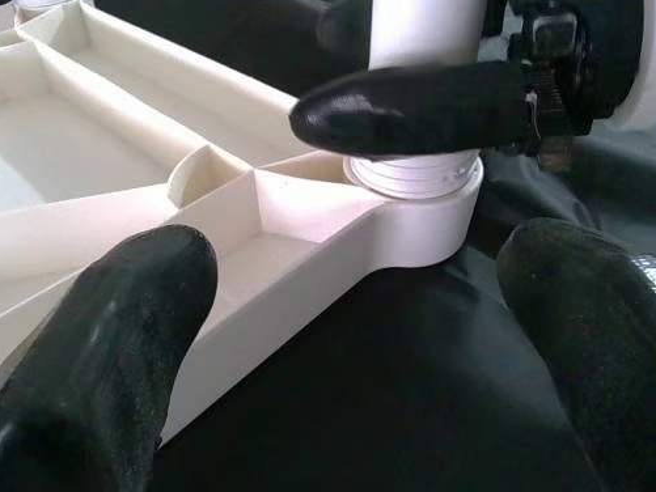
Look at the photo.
[request] Looking at this photo, what's the depth of the spot at (376, 52)? Give it in cm.
[reply] Roughly 17.4 centimeters from the viewpoint.
[request] What depth would a depth sensor at the camera report for the spot at (125, 369)? Give it in cm.
[reply] 6.7 centimeters from the camera.
[request] Let me know the depth of the spot at (240, 123). Give it in cm.
[reply] Close to 27.2 centimeters.
[request] Where along the depth axis is the spot at (36, 178), counting from the camera? Give it in cm.
[reply] It's about 25.4 centimeters away.
[request] I need to know if the spot at (316, 452) is closer than 9 centimeters to the camera. Write 1 for yes and 0 for no.
[reply] 0
